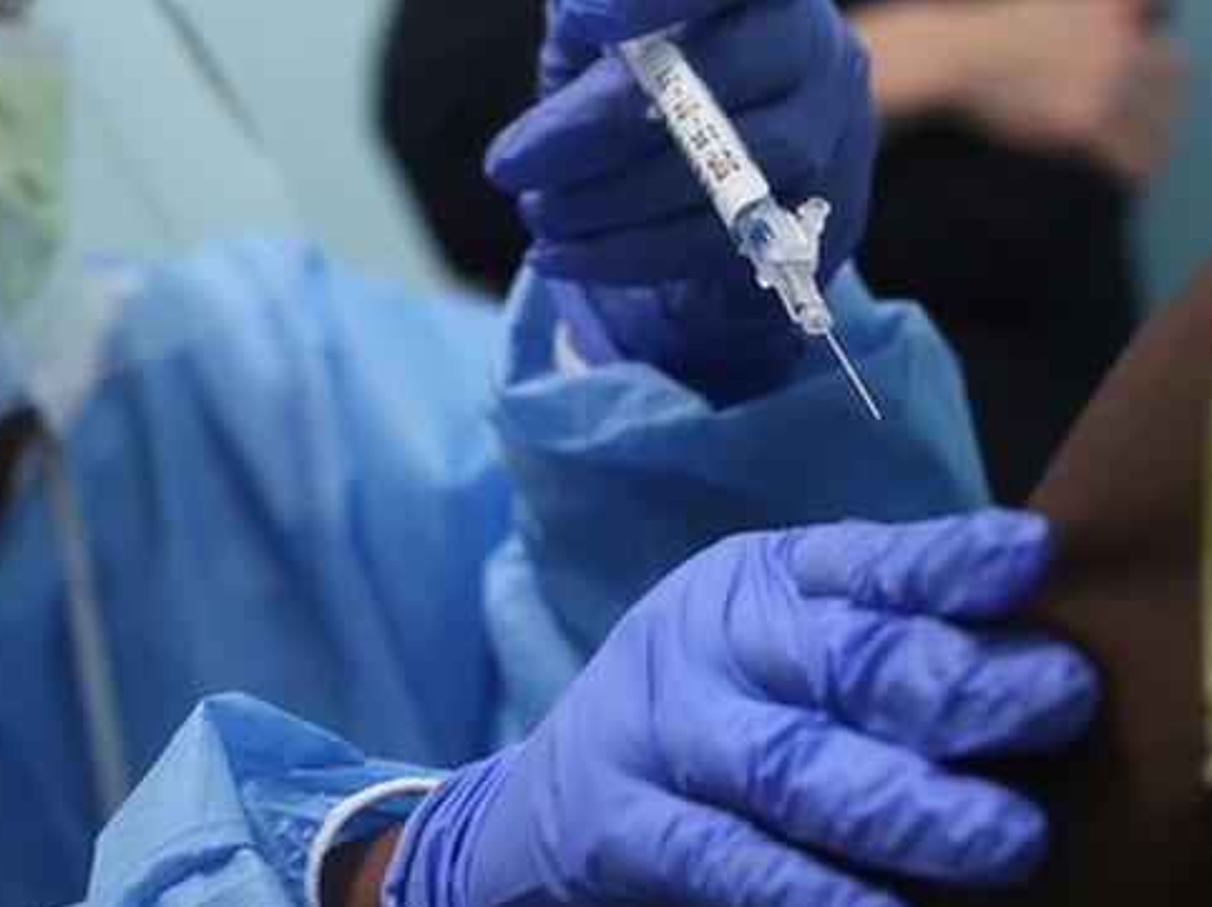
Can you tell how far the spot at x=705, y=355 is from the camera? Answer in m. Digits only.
1.052
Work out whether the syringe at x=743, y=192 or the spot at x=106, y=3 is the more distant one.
spot at x=106, y=3
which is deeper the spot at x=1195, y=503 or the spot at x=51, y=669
spot at x=51, y=669
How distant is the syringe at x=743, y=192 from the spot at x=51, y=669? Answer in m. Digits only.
0.354
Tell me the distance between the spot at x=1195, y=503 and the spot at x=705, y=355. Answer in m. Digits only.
0.234
